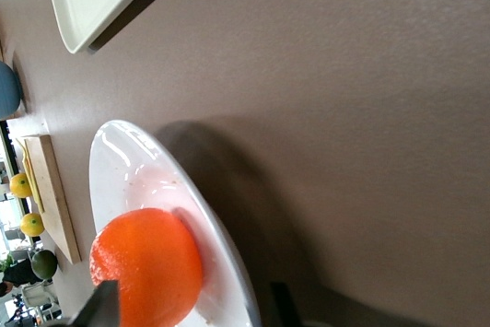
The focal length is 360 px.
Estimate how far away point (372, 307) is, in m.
0.126
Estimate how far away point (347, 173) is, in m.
0.121
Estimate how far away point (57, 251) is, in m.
0.930
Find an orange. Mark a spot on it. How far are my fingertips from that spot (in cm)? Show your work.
Where the fingertips would meet: pixel (195, 298), depth: about 16.4 cm
Orange: pixel (145, 250), depth: about 19.5 cm
Forward = object depth - fingertip depth = 19.5 - 16.4 = 3.1 cm
Right of the fingertips: about -2.9 cm
Down from the fingertips: about -1.5 cm
Total distance = sqrt(forward^2 + right^2 + down^2) = sqrt(3.1^2 + (-2.9)^2 + (-1.5)^2) = 4.5 cm
